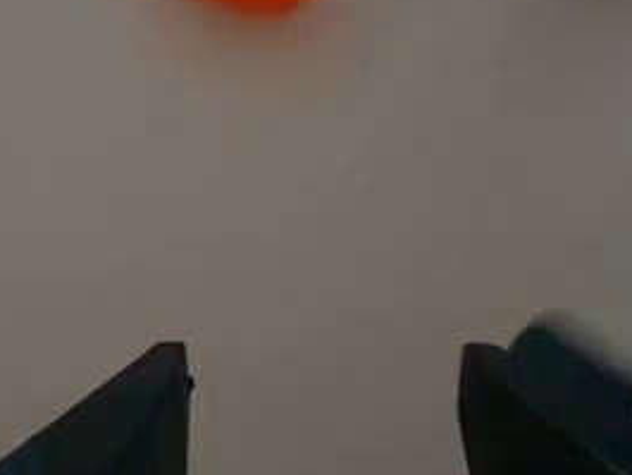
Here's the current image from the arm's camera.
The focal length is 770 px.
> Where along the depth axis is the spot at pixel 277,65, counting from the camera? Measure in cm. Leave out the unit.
45.9
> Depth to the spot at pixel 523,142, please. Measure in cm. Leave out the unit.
50.3
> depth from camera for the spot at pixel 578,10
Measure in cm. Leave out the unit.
58.8
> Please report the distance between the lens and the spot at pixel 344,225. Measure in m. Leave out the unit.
0.424
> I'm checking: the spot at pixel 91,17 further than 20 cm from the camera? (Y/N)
Y
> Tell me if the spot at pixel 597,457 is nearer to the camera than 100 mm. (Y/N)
Y
